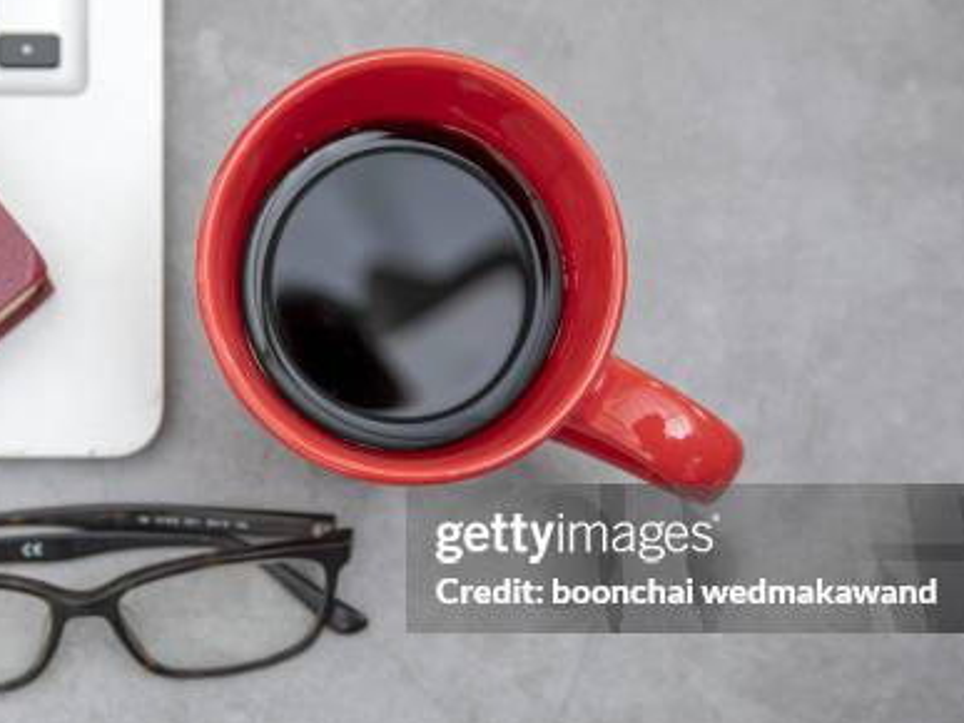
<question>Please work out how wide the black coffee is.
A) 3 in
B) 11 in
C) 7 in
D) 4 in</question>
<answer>A</answer>
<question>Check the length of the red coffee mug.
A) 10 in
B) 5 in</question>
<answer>B</answer>
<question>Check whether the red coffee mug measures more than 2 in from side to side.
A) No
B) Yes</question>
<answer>B</answer>
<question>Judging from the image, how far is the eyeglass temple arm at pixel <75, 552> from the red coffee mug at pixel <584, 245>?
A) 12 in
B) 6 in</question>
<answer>B</answer>
